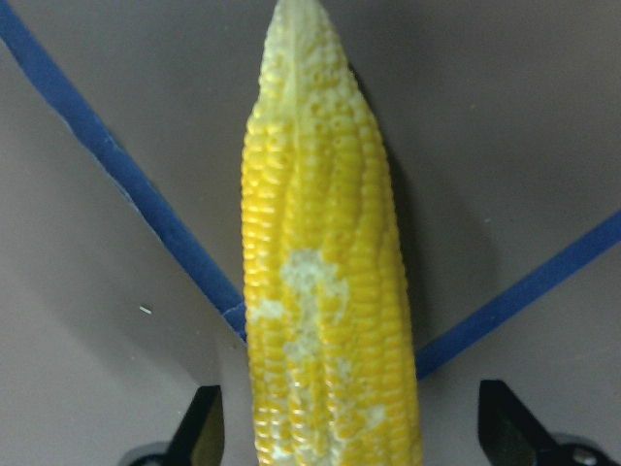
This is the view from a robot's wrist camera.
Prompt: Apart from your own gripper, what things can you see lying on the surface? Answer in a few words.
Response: An ear of corn and blue strips

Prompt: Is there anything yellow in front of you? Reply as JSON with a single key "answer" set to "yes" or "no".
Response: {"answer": "yes"}

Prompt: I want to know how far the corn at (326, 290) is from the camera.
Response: Roughly 11.5 centimeters

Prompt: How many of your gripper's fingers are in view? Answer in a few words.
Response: Two fingers

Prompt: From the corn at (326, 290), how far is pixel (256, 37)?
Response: Roughly 8.7 centimeters

